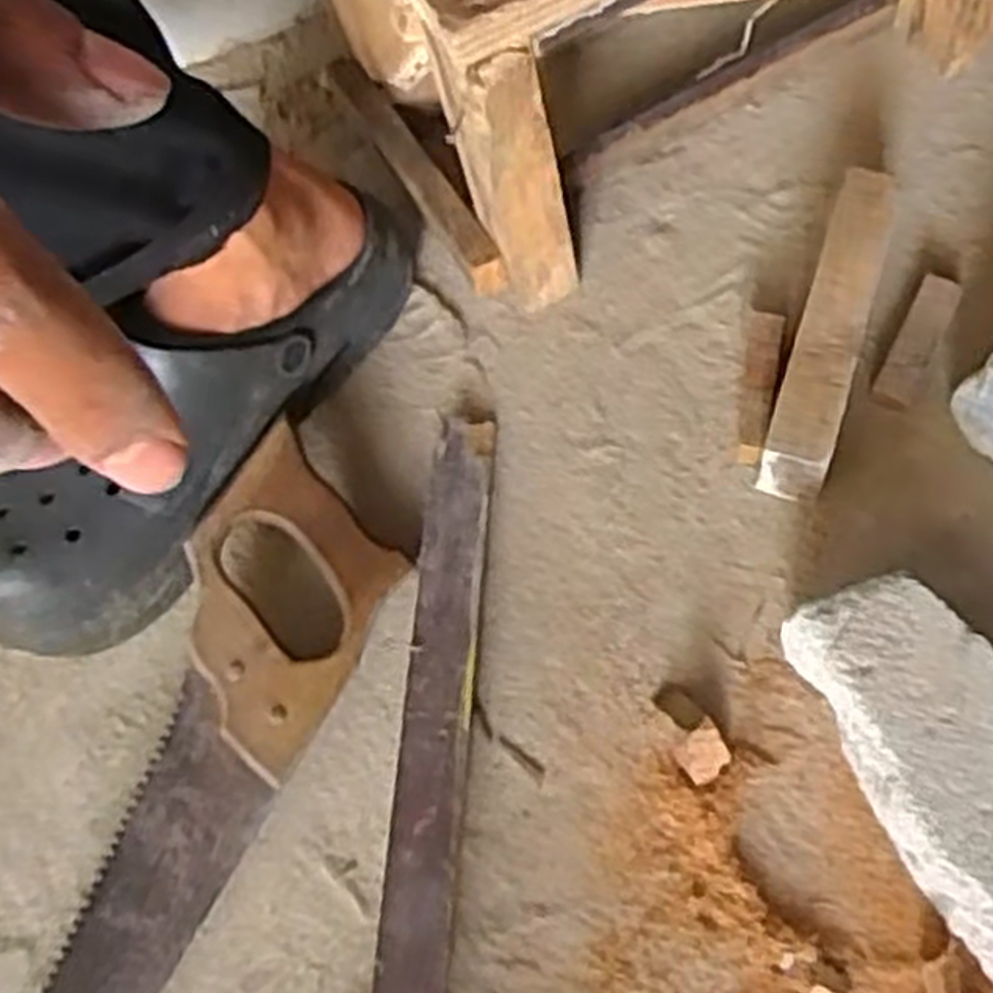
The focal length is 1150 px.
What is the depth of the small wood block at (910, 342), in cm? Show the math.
Edges: (949, 276), (889, 407)
Physical size ≈ 7.5 cm
Apparent size = √((949 − 889)² + (407 − 276)²) = 144 px
Depth = focal length × physical size / apparent size = 1150 × 7.5 / 144 = 59.9 cm
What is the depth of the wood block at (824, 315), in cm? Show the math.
Edges: (879, 171), (781, 499)
Physical size ≈ 17.5 cm
Apparent size = √((879 − 781)² + (499 − 171)²) = 342 px
Depth = focal length × physical size / apparent size = 1150 × 17.5 / 342 = 58.8 cm
